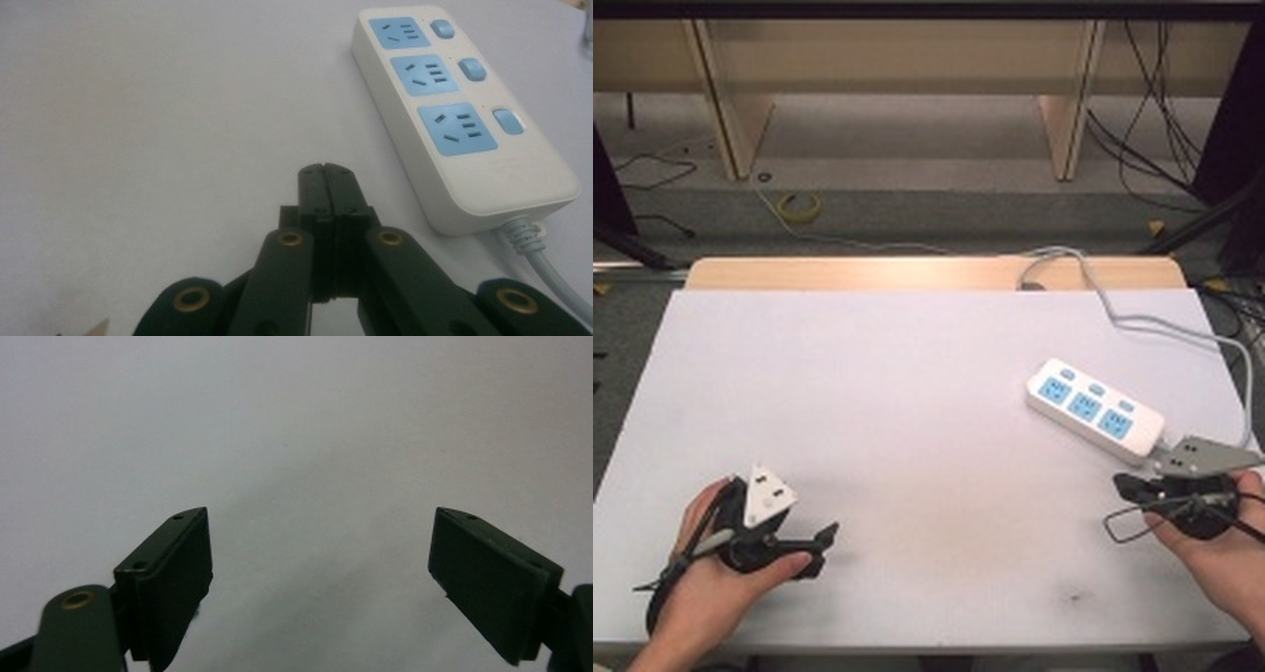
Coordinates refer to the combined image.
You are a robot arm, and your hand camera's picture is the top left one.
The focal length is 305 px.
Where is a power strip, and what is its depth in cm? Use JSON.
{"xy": [455, 105], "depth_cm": 17.1}
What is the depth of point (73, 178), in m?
0.167
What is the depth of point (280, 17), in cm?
25.4
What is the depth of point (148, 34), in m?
0.234
